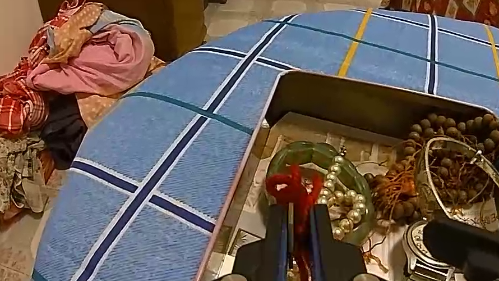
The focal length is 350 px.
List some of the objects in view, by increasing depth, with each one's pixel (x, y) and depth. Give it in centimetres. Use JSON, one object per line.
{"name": "pearl necklace", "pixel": [351, 204], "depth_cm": 16.8}
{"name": "green jade bangle", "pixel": [343, 186], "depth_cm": 17.9}
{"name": "pink cloth", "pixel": [115, 59], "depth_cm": 91.7}

